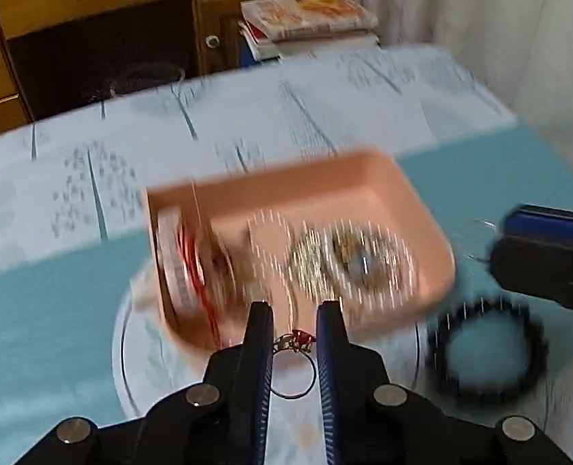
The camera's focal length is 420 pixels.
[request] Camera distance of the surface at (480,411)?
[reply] 8.9 inches
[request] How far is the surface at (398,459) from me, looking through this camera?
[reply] 2.7 inches
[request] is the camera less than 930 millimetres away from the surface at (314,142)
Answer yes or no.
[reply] yes
